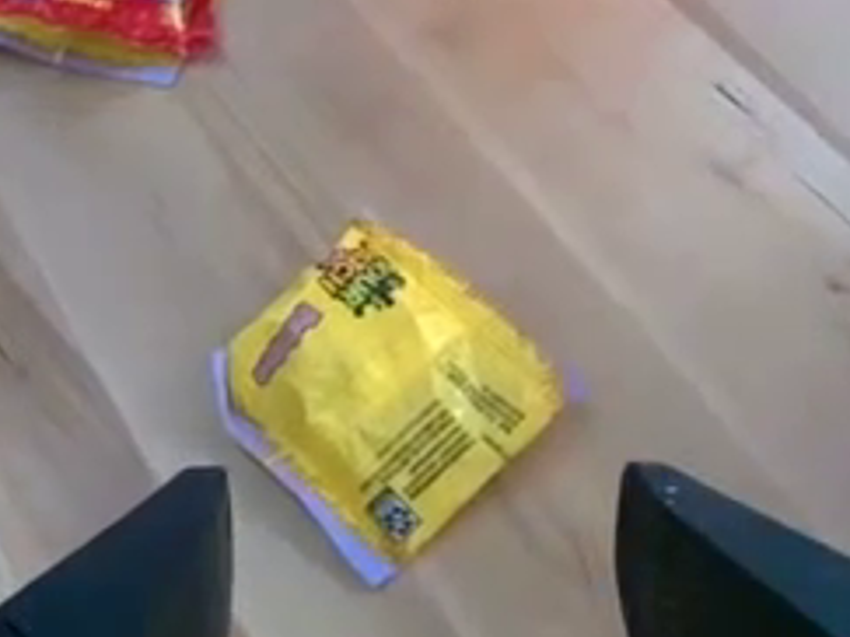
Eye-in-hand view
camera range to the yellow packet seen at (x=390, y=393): 0.29 meters
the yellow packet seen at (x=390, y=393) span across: 0.07 meters
